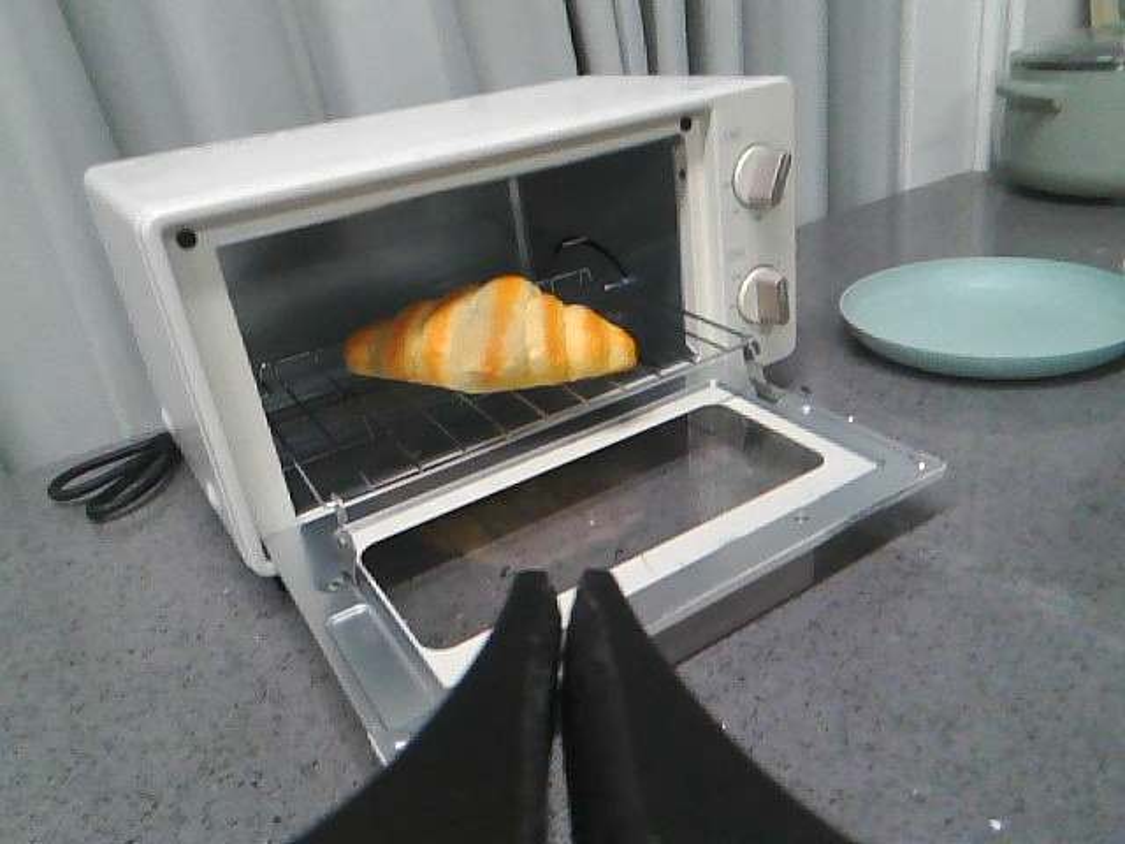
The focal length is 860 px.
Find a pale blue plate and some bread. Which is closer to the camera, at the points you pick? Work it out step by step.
Pale blue plate: at (974, 317), depth ≈ 63.6 cm
Bread: at (498, 334), depth ≈ 42.4 cm
Depths: 42.4 < 63.6
Answer: bread
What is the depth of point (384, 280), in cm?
58.7
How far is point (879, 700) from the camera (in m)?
0.332
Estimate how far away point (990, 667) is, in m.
0.340
